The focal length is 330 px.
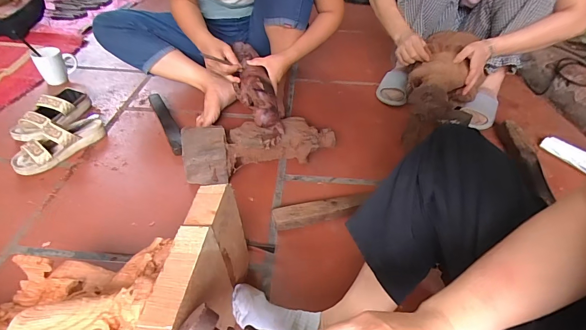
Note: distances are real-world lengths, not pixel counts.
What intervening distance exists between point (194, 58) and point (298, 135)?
1.476 ft

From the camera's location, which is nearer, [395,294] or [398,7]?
[395,294]

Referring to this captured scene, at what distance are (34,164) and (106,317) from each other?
60.2 cm

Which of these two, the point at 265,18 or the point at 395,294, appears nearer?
the point at 395,294

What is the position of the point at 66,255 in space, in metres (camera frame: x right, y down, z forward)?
(-0.446, 0.177, 0.657)

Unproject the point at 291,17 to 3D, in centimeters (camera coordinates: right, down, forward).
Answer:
(-0.4, -38.3, 86.8)

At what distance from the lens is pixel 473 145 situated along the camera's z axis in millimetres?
514

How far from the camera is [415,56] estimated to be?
91.5 centimetres

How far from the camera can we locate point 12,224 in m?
0.699

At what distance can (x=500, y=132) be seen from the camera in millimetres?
1018

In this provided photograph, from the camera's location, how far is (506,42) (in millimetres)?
886

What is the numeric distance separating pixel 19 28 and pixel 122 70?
57.6 cm

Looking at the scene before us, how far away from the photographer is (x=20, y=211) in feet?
2.377

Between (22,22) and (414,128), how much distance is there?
1.593m

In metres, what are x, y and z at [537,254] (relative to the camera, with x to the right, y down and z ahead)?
(0.231, 0.085, 0.317)

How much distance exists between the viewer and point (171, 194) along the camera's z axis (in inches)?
31.12

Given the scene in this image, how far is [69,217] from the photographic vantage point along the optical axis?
72.5 cm

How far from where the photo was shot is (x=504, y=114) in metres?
1.096

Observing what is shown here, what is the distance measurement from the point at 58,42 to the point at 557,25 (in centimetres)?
165.6

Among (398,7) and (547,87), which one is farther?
(547,87)

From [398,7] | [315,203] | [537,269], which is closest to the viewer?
[537,269]

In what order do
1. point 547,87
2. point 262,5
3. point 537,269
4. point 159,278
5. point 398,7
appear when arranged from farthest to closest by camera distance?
point 547,87
point 398,7
point 262,5
point 159,278
point 537,269

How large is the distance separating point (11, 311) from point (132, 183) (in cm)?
36.4
